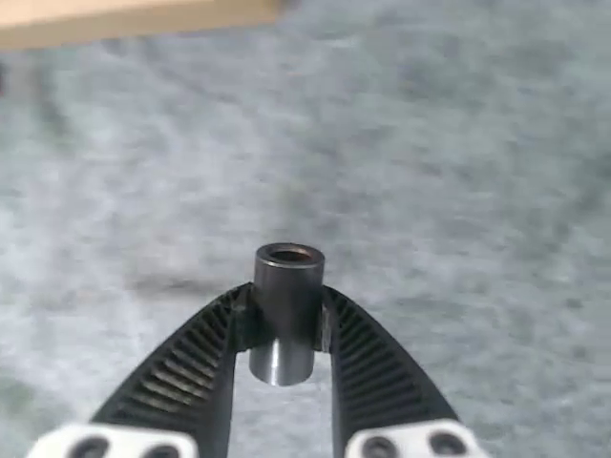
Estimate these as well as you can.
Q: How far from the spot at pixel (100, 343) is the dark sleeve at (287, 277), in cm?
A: approx. 9.0 cm
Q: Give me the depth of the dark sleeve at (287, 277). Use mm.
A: approx. 107 mm
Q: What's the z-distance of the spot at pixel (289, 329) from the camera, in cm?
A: approx. 11.0 cm
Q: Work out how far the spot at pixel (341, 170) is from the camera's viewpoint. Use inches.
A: approx. 5.3 in
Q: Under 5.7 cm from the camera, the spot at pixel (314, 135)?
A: no
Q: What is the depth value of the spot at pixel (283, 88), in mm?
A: approx. 130 mm
